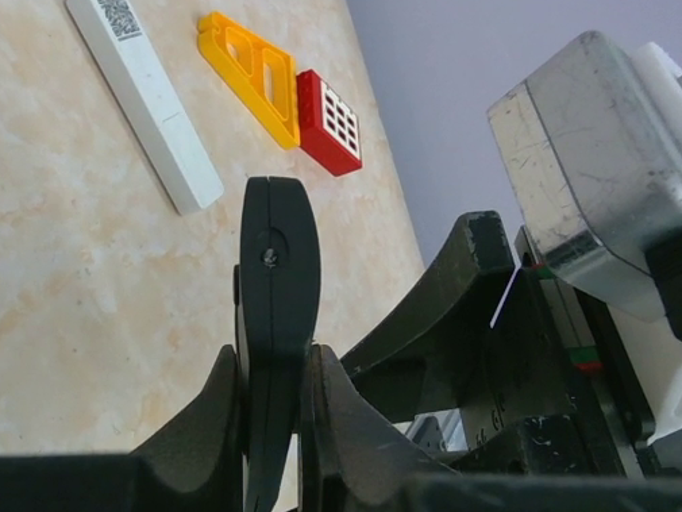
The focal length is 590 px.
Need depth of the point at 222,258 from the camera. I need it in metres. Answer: 0.420 metres
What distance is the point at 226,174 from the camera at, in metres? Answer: 0.450 metres
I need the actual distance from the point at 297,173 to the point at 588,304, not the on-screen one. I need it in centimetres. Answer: 43.2 centimetres
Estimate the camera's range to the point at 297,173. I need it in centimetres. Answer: 55.6 centimetres
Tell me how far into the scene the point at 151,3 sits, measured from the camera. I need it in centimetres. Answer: 41.6 centimetres
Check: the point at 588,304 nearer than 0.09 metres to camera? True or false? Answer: false
